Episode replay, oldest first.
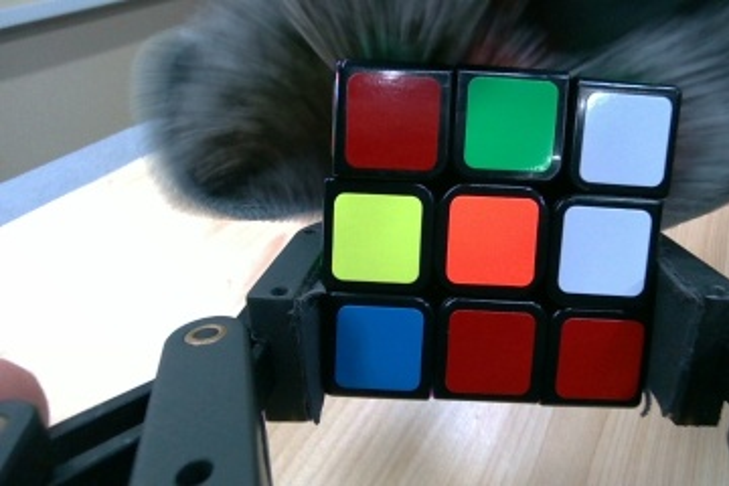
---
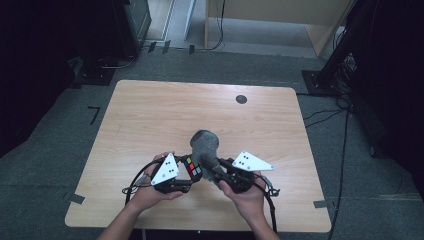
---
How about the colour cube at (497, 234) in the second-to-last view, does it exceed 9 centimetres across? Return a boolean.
False
